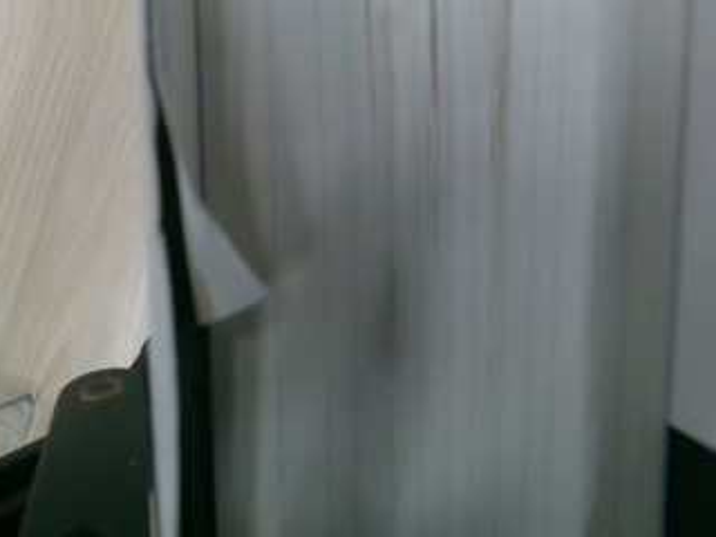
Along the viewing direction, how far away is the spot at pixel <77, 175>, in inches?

9.2 inches

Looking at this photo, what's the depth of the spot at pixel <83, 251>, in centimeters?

23.4 centimeters

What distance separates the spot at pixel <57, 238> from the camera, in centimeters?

23.3 centimeters

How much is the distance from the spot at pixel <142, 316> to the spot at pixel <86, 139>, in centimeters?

9.4 centimeters

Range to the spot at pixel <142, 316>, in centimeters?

23.7 centimeters

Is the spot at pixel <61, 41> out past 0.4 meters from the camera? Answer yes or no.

no

